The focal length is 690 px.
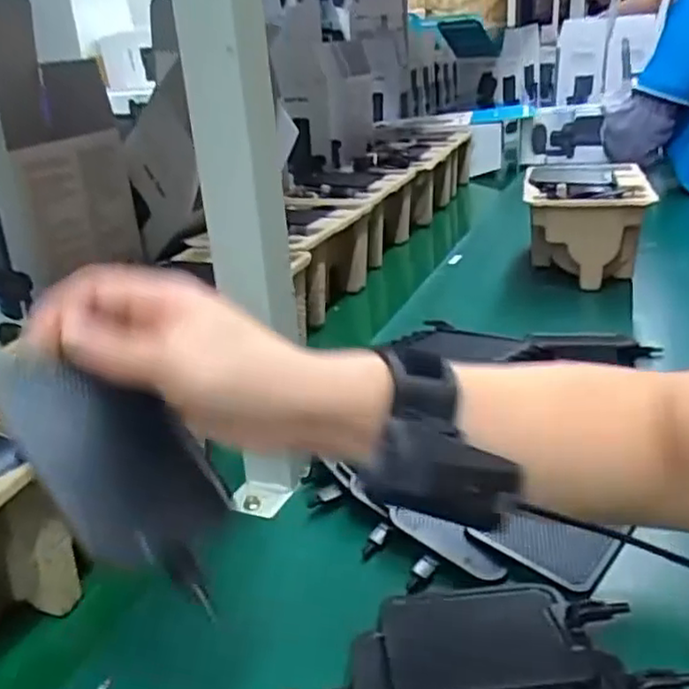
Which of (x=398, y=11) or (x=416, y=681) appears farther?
(x=398, y=11)

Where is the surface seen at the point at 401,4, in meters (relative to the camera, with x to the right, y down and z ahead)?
(0.178, -1.063, 2.154)

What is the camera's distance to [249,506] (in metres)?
0.472

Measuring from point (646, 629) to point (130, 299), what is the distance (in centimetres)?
35.0

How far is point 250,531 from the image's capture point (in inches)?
18.43

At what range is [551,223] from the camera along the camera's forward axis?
782mm

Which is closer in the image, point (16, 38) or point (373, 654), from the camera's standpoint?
point (373, 654)

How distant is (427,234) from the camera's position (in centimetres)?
118.6

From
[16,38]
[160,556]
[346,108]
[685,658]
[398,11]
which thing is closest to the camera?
[160,556]

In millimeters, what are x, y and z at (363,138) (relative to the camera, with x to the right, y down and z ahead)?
(40, -437, 1457)

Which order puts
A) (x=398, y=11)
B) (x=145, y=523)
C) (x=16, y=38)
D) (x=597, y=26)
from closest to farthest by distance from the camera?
(x=145, y=523) → (x=16, y=38) → (x=597, y=26) → (x=398, y=11)

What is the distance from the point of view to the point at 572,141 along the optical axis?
5.074ft

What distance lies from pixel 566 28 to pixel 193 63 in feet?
5.541

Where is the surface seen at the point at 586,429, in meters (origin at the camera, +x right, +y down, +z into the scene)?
(0.116, 0.041, 0.330)

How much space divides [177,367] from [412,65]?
7.752ft

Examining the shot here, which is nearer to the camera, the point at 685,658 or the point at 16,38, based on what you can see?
the point at 685,658

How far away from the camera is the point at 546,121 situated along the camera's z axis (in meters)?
1.522

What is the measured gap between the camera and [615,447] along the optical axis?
1.078 ft

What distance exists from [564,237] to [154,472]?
0.606 meters

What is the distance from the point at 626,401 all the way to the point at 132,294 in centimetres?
23.7

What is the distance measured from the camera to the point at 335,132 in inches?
54.27

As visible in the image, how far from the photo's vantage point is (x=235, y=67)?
382 mm

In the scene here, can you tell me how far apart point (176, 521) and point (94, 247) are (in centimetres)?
47.3
